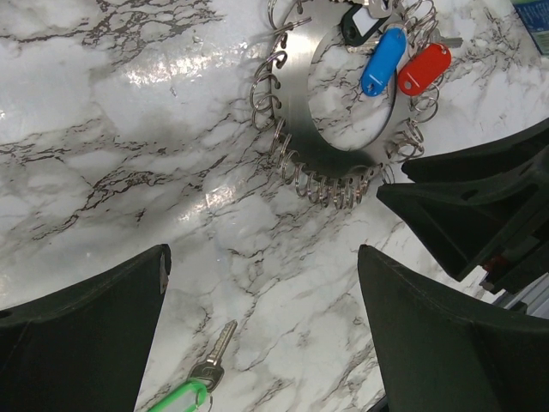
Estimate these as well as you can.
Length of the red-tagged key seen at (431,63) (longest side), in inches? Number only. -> 2.0
